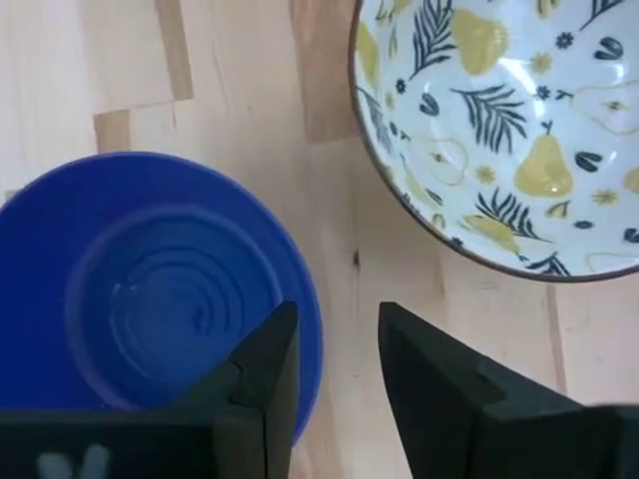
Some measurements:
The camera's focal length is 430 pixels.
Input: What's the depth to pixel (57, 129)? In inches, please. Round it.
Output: About 7 inches
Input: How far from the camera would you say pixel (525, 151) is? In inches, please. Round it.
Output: About 7 inches
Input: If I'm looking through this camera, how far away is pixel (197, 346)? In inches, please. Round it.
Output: About 7 inches
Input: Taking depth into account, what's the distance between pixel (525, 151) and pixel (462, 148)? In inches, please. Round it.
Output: About 1 inch
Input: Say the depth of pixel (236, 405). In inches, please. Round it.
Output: About 2 inches
